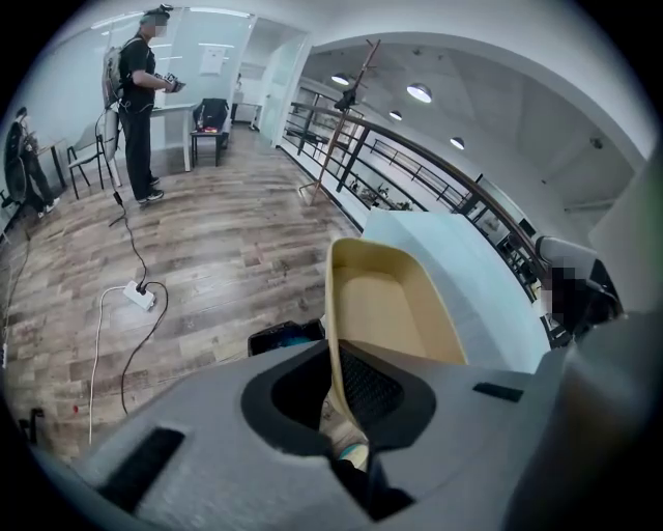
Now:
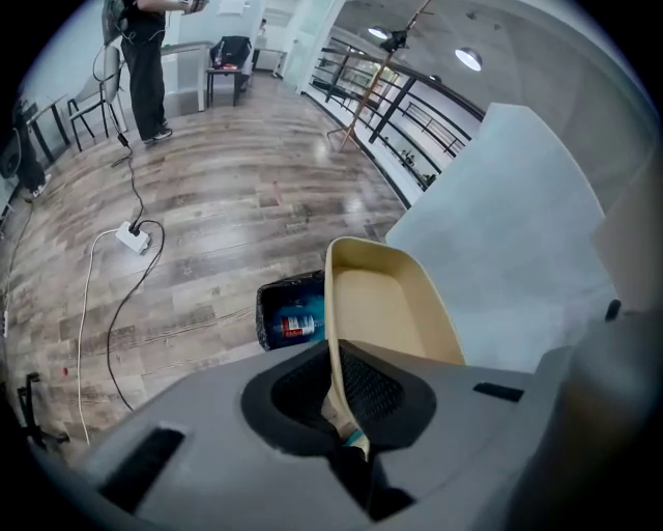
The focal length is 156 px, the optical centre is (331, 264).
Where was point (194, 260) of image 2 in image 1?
[195, 316]
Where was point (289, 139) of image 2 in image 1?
[266, 199]
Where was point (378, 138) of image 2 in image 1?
[344, 187]
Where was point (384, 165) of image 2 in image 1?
[351, 211]
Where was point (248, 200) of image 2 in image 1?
[235, 262]
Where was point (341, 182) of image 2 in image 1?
[313, 234]
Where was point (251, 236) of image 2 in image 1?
[239, 293]
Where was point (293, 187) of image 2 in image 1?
[272, 245]
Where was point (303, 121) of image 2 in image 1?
[278, 179]
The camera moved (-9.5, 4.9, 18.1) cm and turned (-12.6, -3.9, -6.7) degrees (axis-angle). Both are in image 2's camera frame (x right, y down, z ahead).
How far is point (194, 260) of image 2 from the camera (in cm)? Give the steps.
Same point in image 1: (195, 316)
Lens distortion: too large to triangulate
Depth ≈ 52.8 cm
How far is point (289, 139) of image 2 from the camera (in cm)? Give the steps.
Same point in image 1: (266, 199)
Lens distortion: too large to triangulate
Depth ≈ 109.8 cm
